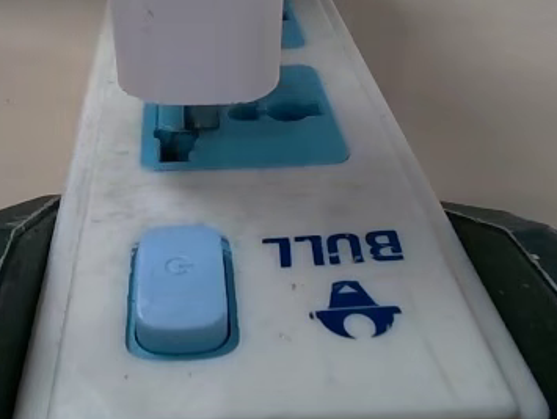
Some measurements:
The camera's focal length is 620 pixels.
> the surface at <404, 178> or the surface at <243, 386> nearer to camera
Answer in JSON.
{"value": "surface at <243, 386>"}
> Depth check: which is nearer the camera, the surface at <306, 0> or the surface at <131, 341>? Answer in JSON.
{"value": "surface at <131, 341>"}
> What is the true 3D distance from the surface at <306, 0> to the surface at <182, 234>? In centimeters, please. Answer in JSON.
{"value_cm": 9.7}
